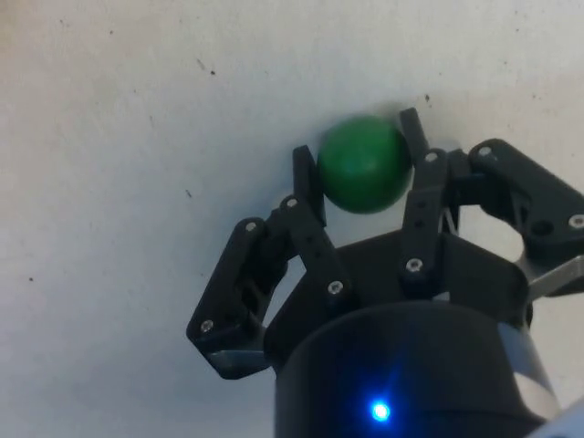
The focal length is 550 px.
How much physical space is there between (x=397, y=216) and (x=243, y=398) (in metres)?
0.187

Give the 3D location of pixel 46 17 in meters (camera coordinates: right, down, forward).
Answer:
(-0.102, -0.087, 0.231)

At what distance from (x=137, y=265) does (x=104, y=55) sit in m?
0.124

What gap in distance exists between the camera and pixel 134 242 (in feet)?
1.012

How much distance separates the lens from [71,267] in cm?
32.1

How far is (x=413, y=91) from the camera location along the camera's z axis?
9.94 inches

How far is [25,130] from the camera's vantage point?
26.5 cm

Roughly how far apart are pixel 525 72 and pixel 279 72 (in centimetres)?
10.8

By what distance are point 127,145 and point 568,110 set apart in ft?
0.681

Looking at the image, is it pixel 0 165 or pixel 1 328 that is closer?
pixel 0 165

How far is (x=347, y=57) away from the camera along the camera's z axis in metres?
0.242

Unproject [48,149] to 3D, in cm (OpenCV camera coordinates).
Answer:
(-11.9, -3.9, 27.1)

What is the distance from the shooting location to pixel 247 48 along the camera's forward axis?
0.240 meters

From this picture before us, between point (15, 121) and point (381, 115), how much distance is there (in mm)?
171

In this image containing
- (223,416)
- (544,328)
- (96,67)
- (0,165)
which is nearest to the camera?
(96,67)

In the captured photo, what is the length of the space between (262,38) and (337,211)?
9.8cm

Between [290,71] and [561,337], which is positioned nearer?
[290,71]

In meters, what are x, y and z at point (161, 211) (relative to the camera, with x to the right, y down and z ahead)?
(-0.070, -0.009, 0.295)

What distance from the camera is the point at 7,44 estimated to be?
0.781 ft

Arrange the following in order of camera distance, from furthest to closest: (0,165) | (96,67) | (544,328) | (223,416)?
(223,416) → (544,328) → (0,165) → (96,67)

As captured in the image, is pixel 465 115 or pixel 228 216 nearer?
pixel 465 115

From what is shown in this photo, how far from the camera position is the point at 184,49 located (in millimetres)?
240

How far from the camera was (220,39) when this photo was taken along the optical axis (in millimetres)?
237
